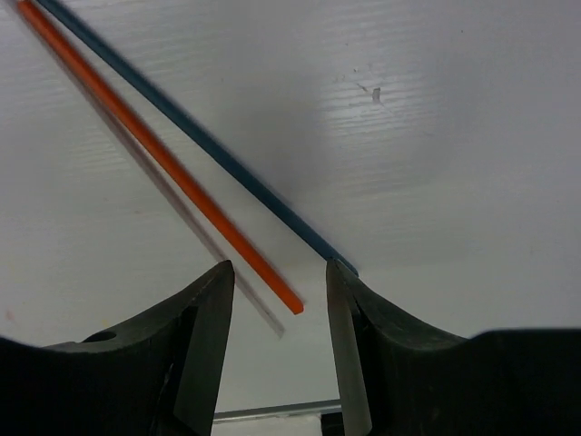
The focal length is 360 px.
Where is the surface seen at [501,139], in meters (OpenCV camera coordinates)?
(0.100, -0.039, 0.170)

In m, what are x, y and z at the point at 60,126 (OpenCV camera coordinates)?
(-0.098, -0.040, 0.151)

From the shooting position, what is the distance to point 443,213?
0.192m

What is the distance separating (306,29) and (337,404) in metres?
0.282

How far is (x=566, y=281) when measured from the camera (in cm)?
23.1

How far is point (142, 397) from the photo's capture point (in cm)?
6.1

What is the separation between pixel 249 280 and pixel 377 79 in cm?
12.7

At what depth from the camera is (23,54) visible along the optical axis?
0.134 m

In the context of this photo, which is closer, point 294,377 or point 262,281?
point 262,281

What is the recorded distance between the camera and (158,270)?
0.656 feet

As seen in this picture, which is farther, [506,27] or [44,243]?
[44,243]

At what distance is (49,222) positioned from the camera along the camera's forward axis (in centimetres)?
17.7

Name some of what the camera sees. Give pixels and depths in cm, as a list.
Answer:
- orange stick (154,150): 15.9 cm
- thin white stick (195,226): 18.5 cm
- blue stick (209,150): 16.2 cm

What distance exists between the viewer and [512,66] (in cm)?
15.1

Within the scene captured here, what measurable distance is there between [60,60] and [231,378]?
8.79 inches

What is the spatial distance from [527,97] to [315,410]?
269 millimetres

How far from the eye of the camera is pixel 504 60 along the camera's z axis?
149mm
